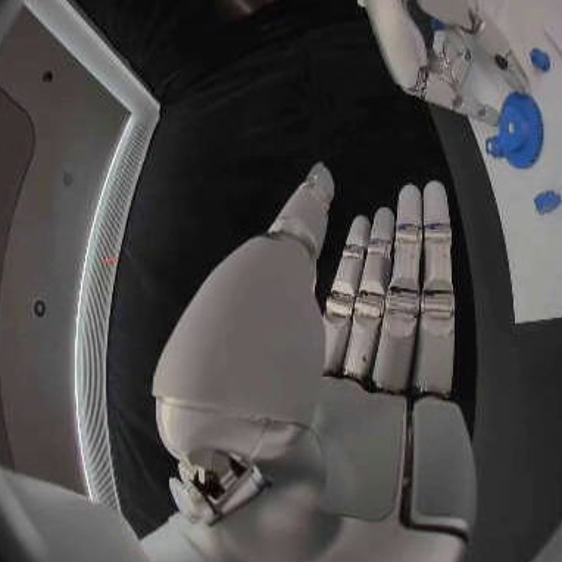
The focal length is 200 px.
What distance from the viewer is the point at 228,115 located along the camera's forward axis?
90.2 centimetres

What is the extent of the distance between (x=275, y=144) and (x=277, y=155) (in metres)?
0.049

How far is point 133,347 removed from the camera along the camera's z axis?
0.877 metres

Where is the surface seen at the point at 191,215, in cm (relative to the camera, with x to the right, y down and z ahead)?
(-41.6, -23.5, 85.8)

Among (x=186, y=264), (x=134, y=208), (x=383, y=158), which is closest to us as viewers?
(x=383, y=158)

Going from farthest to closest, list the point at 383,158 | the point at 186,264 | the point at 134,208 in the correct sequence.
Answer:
the point at 134,208 → the point at 186,264 → the point at 383,158

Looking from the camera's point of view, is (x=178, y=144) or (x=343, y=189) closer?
(x=343, y=189)

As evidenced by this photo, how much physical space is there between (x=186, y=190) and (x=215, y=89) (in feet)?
2.065

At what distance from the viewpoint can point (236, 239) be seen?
732mm

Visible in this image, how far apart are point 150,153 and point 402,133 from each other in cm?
161.3

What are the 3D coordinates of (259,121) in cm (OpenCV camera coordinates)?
(-11.1, -58.8, 80.4)

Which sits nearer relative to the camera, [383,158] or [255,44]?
[383,158]

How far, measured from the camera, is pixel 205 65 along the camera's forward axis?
39.21 inches

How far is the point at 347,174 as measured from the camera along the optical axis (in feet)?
1.954

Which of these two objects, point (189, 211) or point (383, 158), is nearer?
point (383, 158)

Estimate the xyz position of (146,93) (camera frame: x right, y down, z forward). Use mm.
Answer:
(-1160, -1195, 1146)

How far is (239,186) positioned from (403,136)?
25.55 inches

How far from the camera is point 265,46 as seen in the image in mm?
897

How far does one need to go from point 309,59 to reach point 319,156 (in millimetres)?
566

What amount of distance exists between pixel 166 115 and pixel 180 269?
1.197 m

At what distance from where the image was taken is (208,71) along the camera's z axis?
104.2 centimetres

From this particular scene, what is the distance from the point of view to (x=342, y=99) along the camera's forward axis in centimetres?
65.2

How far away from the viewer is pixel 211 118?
96.3 centimetres
